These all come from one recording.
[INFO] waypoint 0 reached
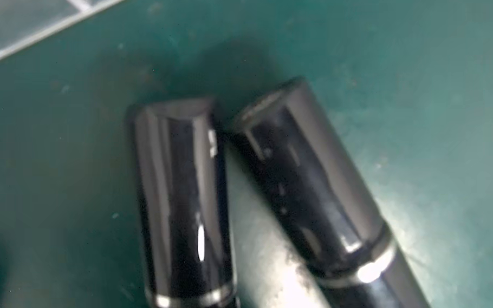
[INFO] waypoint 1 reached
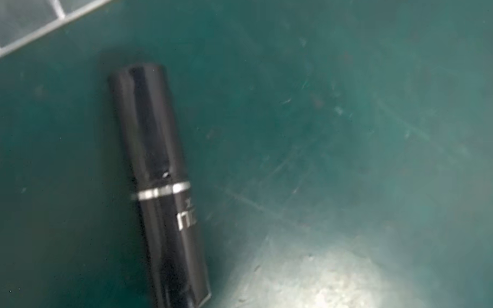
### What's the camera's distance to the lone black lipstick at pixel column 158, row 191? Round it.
11cm.

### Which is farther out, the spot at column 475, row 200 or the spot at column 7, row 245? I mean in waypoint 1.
The more distant is the spot at column 475, row 200.

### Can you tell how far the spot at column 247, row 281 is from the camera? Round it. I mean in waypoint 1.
It's 13cm away.

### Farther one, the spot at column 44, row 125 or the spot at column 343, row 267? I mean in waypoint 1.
I think the spot at column 343, row 267.

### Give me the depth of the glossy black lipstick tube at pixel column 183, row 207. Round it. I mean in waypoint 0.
Maybe 7cm.

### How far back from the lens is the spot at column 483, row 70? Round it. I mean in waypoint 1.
The depth is 17cm.

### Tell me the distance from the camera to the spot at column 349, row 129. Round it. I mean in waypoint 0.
Around 9cm.

